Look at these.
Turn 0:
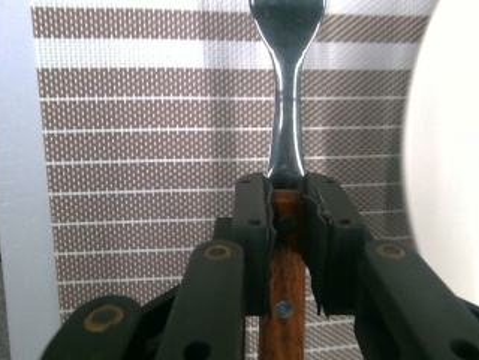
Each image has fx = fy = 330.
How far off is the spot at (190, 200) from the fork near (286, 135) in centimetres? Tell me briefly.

Roughly 6.0cm.

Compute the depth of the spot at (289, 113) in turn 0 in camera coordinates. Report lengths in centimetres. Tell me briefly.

Around 9.6cm.

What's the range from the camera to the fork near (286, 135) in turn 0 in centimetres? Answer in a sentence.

It's 9.7cm away.

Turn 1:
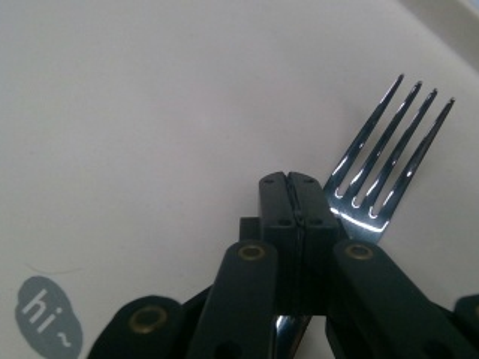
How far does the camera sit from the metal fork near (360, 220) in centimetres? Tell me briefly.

About 9.3cm from the camera.

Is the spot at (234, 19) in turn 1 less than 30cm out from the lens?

yes

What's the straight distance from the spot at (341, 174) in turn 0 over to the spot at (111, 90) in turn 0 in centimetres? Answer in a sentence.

It's about 10.4cm.

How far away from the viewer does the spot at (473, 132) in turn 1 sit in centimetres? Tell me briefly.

11.1cm or so.

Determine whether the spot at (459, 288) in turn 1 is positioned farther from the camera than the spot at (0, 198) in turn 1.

no

